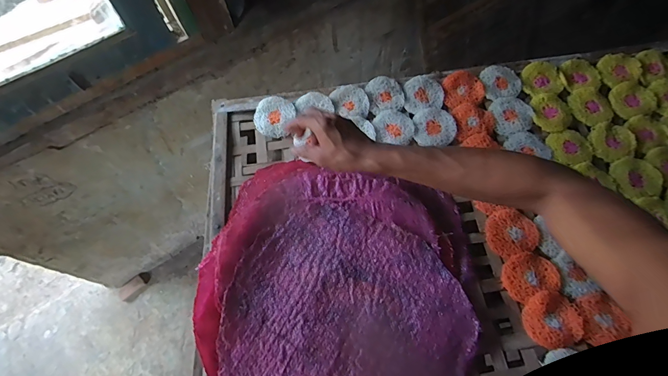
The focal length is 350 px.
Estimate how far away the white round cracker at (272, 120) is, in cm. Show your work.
Edges: (253, 115), (296, 115)
Physical span ≈ 8.1 cm
Apparent span = 296 - 253 = 43 px
Distance from the camera = focal length × physical span / apparent span = 350 × 8.1 / 43 = 65.9 cm
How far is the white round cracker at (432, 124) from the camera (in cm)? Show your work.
Edges: (415, 127), (457, 127)
Physical span ≈ 7.6 cm
Apparent span = 457 - 415 = 42 px
Distance from the camera = focal length × physical span / apparent span = 350 × 7.6 / 42 = 63.3 cm
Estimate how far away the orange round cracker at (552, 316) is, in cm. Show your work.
Edges: (521, 320), (583, 321)
Physical span ≈ 8.9 cm
Apparent span = √((583 - 521)² + (321 - 320)²) = 62 px
Distance from the camera = focal length × physical span / apparent span = 350 × 8.9 / 62 = 50.2 cm
